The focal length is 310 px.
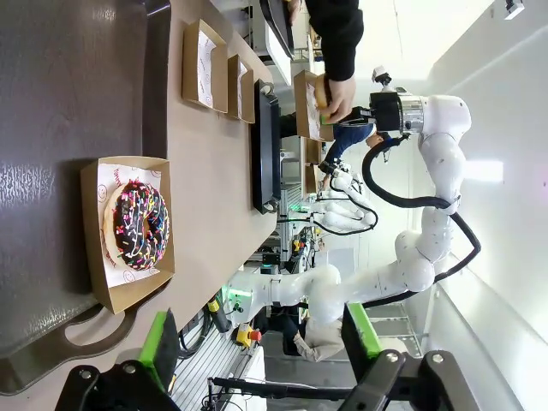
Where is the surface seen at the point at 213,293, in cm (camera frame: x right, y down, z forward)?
(-11.0, 16.3, 59.8)

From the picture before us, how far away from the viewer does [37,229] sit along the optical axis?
20.6 centimetres

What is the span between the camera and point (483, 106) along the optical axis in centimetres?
246.5

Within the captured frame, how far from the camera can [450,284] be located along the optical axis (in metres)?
3.357

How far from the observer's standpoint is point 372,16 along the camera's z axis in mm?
4150

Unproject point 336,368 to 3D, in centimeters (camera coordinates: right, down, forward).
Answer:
(97.4, 226.5, 402.3)

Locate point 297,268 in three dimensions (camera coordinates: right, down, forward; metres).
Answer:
(0.274, 0.538, 2.899)

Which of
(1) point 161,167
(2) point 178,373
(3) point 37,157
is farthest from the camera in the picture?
(2) point 178,373

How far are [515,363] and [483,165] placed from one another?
192.5cm

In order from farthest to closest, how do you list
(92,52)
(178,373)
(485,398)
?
(485,398)
(178,373)
(92,52)

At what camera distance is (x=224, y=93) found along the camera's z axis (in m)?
0.584

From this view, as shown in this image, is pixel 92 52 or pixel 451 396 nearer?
pixel 451 396

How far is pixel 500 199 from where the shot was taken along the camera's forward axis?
2.280 m

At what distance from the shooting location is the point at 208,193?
584 millimetres

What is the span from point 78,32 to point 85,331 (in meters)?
0.297

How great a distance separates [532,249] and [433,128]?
2074mm

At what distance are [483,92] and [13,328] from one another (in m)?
3.494

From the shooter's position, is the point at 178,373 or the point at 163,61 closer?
the point at 163,61

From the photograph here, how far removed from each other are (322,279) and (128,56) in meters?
0.923

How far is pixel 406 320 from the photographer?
14.548 feet

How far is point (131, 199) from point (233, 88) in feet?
1.397

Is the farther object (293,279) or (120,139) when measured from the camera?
(293,279)

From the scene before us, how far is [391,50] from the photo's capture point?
161.90 inches
